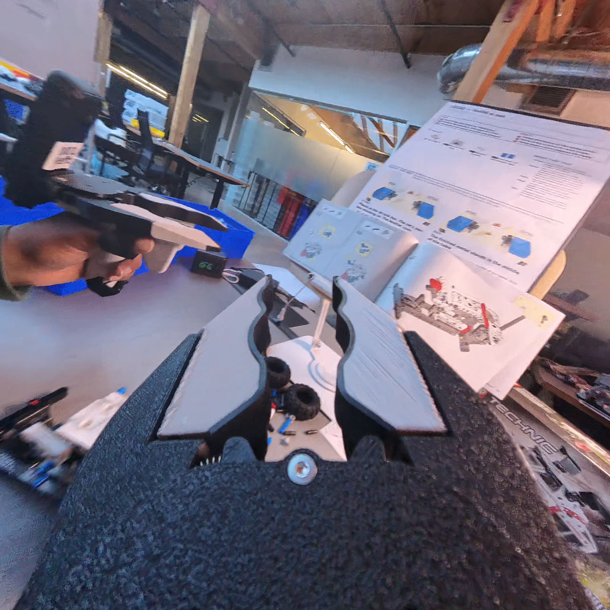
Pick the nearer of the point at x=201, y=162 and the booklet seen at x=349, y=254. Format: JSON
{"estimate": "booklet seen at x=349, y=254"}

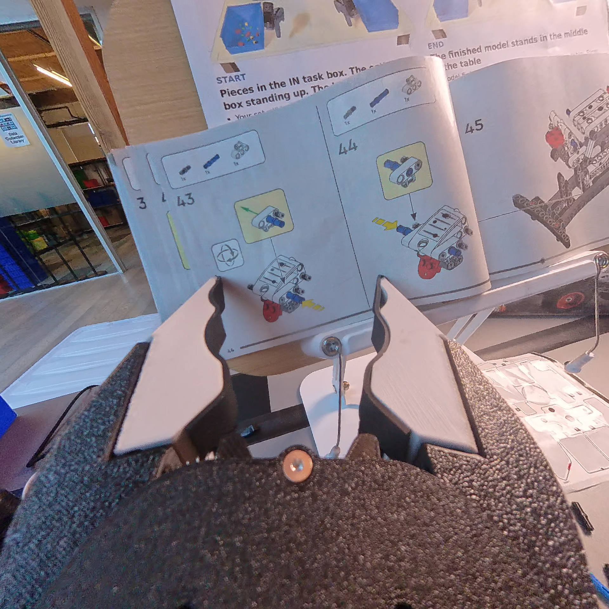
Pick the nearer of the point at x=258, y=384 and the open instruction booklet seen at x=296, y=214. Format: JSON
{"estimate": "open instruction booklet seen at x=296, y=214"}

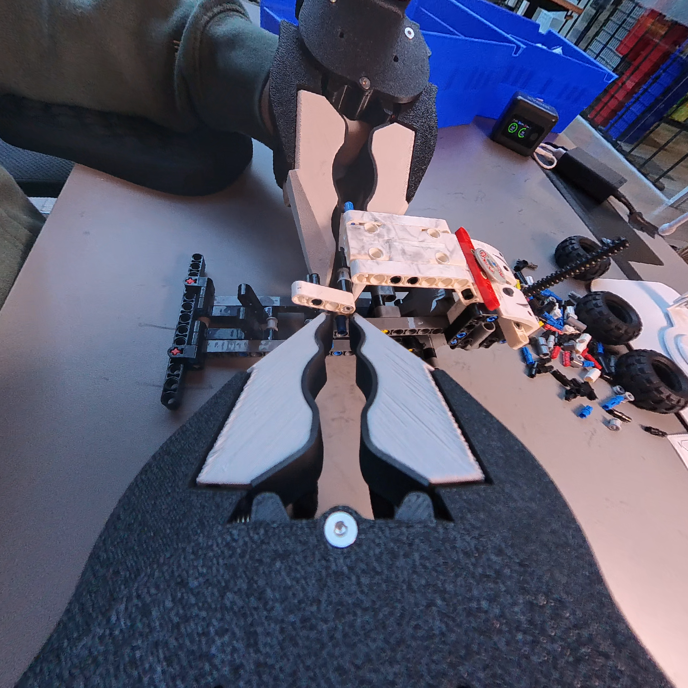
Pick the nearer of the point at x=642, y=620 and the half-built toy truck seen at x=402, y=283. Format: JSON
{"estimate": "half-built toy truck seen at x=402, y=283"}

